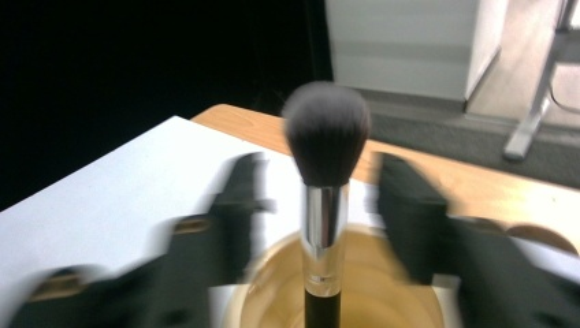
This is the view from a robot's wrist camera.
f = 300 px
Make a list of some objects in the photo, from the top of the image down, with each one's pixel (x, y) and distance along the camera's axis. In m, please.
white paper sheet: [108, 213]; 0.354 m
beige cup: [376, 291]; 0.157 m

